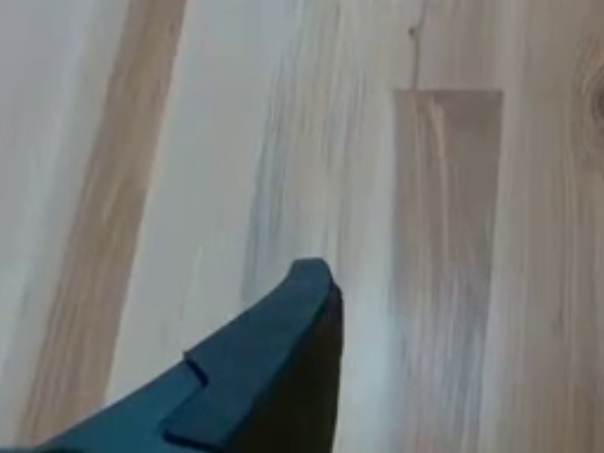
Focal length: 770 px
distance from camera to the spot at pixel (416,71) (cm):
27.1
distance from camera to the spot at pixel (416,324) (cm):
24.8
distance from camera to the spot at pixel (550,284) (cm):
23.6
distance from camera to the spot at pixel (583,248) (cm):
23.5
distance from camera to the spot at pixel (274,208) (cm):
27.5
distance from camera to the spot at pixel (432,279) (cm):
24.9
